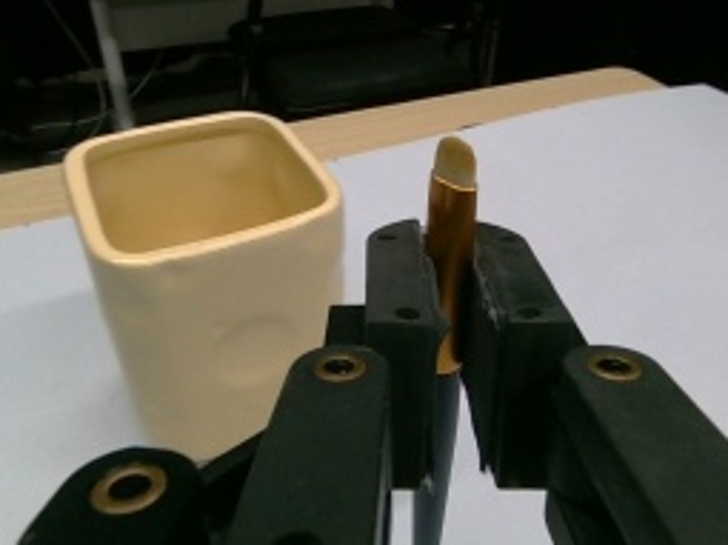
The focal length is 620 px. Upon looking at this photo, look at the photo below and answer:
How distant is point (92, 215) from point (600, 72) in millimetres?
596

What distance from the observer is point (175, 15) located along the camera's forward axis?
5.153ft

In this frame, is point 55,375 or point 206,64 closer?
point 55,375

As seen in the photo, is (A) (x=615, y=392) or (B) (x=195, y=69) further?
(B) (x=195, y=69)

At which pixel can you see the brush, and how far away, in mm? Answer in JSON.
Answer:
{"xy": [449, 238], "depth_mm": 101}

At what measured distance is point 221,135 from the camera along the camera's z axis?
0.253 metres

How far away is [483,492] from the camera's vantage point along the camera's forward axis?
0.820 ft

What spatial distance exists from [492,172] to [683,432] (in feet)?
1.291

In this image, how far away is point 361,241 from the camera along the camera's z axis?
1.238 feet

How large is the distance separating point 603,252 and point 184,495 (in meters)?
0.360

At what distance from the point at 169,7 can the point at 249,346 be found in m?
1.562

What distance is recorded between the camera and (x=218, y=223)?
275mm

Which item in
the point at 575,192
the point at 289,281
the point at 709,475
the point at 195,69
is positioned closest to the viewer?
the point at 709,475

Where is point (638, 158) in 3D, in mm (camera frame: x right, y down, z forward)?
(211, -88, 465)

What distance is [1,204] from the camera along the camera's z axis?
42.9 cm

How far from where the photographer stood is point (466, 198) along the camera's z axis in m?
0.098

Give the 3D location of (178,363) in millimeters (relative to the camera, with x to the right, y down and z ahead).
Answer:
(-61, 30, 210)

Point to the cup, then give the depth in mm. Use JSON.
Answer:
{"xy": [204, 289], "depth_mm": 194}

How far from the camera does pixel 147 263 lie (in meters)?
0.182
